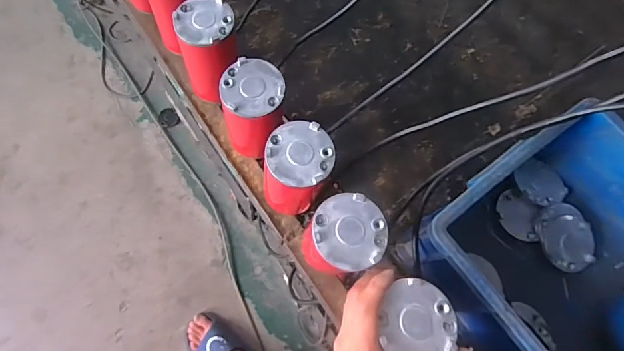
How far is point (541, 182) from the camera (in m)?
0.584
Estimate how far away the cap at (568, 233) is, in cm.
55.1
